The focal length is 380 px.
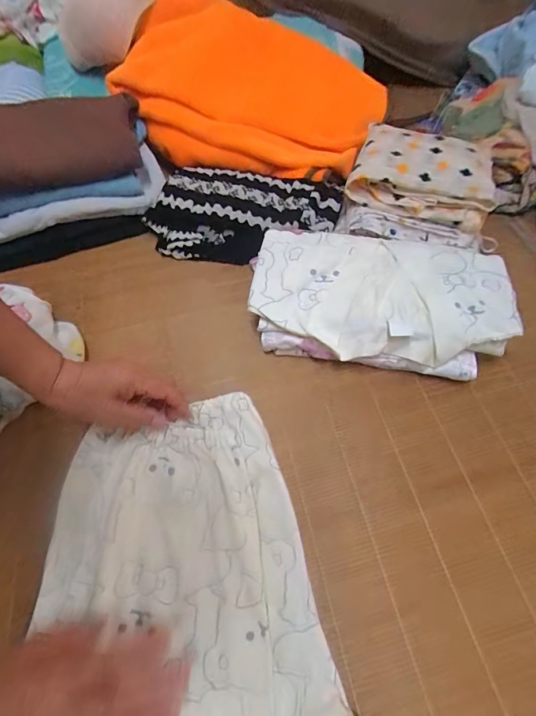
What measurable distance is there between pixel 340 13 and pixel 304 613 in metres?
1.158

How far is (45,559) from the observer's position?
1.253ft

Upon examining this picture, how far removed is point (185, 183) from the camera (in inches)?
24.33

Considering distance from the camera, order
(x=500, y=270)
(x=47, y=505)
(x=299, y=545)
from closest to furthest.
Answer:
(x=299, y=545) < (x=47, y=505) < (x=500, y=270)

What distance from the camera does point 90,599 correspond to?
35.4 centimetres

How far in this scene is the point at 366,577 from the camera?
0.364 m

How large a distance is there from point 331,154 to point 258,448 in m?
0.535

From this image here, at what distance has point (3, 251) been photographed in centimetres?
57.0

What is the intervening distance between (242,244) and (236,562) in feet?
1.440

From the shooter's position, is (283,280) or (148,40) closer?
(283,280)

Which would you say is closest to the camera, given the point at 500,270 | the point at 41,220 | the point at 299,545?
the point at 299,545

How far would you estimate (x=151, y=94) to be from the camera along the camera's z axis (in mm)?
638

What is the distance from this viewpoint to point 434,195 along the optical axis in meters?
0.528

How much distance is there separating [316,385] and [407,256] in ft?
0.724

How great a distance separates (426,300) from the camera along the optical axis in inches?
18.27

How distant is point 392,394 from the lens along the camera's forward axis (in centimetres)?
46.6

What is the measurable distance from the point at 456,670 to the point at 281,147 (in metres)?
0.731

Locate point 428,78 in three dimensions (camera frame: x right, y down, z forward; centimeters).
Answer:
(41.3, -72.0, 95.7)

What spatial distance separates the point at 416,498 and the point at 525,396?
0.634ft

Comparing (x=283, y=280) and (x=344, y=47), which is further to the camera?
(x=344, y=47)

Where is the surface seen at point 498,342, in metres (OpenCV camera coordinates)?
(0.284, -0.019, 0.459)

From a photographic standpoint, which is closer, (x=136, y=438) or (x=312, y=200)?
(x=136, y=438)

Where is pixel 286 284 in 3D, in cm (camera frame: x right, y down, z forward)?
(2.4, -9.5, 48.6)
